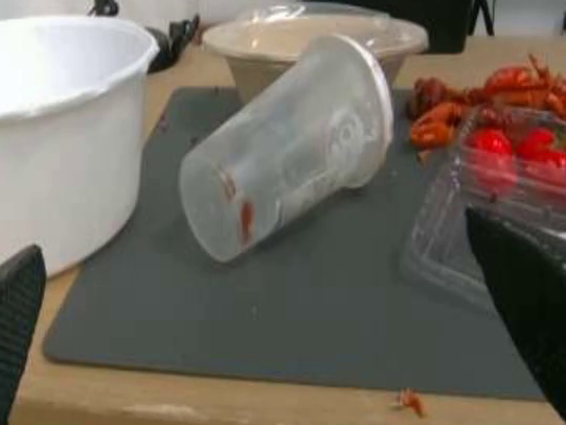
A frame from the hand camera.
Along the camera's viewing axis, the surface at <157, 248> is 0.32 meters out.
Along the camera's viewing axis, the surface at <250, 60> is 0.43 meters out.
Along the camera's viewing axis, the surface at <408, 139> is 0.47 meters out.
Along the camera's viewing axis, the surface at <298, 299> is 0.29 meters out.
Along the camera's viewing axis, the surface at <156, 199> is 0.38 meters out.
